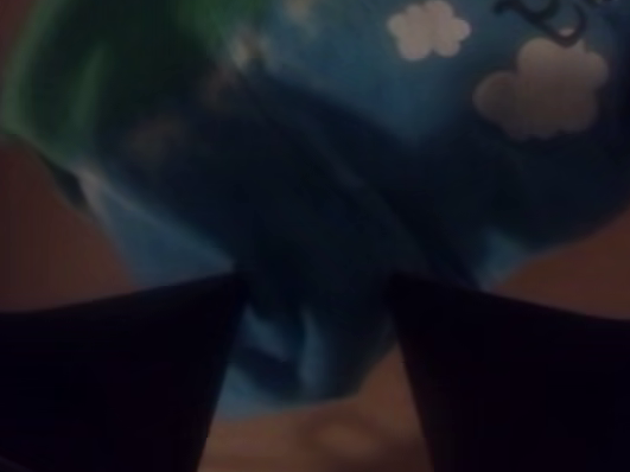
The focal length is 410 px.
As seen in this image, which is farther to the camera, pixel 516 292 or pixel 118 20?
pixel 516 292

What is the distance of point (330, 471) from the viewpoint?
18.7 cm

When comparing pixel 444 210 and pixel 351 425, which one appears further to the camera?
pixel 351 425

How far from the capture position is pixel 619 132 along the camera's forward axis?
13.6 cm

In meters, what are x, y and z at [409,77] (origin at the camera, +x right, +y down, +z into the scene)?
(0.034, -0.056, 0.136)

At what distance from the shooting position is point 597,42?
122mm

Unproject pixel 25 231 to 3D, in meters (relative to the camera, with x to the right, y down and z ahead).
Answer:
(-0.143, 0.003, 0.165)

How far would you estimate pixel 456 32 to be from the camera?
13.0 centimetres

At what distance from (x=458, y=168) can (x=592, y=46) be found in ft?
0.260

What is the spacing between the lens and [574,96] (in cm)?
13.0

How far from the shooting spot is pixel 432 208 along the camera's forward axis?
137mm

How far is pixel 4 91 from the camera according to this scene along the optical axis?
0.494 ft

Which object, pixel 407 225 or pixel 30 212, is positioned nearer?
pixel 407 225

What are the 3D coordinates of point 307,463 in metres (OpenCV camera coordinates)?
(-0.004, 0.117, 0.186)

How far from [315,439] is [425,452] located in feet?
0.186

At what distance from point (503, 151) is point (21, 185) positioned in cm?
21.6

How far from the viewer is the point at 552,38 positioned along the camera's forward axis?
0.407 feet

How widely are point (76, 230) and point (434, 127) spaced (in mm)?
159

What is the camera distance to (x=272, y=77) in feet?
0.421

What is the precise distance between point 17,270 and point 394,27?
0.211 m

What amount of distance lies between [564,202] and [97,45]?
19.8 cm
